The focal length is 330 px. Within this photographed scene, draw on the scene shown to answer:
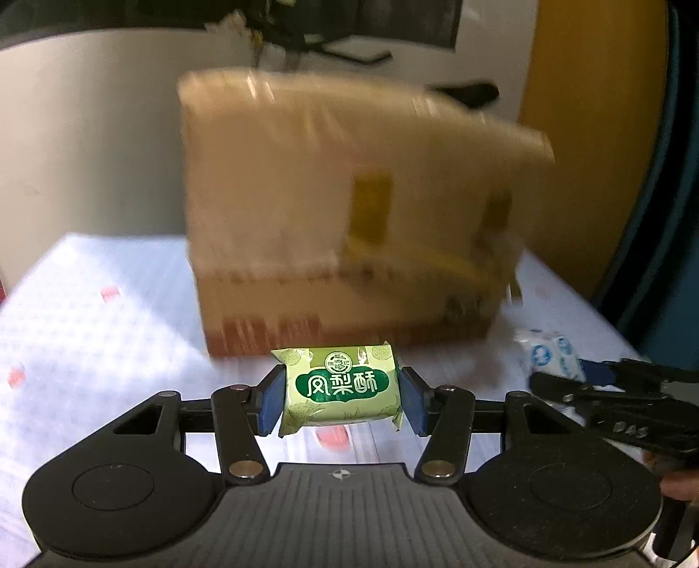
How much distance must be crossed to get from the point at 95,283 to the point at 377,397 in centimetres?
40.8

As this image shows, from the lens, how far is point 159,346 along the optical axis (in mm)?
282

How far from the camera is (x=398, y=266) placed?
0.873 ft

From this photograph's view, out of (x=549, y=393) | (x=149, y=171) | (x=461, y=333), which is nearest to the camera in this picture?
(x=549, y=393)

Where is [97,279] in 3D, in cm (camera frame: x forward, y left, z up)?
(34.8, 33.6, 1.6)

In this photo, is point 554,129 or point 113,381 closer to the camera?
point 113,381

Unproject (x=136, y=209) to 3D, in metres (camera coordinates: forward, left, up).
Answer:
(1.048, 0.811, 0.319)

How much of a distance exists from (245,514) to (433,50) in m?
1.35

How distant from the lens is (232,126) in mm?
172

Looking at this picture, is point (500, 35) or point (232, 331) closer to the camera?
point (232, 331)

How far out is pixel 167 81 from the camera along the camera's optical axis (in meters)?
0.91

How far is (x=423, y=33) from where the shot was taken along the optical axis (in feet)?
3.15

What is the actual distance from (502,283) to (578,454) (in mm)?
292

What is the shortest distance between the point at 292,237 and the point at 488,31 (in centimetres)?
123.2

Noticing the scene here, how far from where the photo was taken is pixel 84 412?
200mm

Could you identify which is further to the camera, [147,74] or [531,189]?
[147,74]

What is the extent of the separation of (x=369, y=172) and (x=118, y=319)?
1.001 feet

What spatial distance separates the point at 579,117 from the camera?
0.46 m

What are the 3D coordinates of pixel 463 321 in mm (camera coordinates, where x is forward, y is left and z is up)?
(333, -127, -32)

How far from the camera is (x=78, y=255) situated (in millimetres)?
390

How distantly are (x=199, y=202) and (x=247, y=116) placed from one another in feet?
0.22

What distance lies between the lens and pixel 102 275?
0.36m

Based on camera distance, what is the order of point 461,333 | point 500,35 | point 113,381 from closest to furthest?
1. point 113,381
2. point 461,333
3. point 500,35
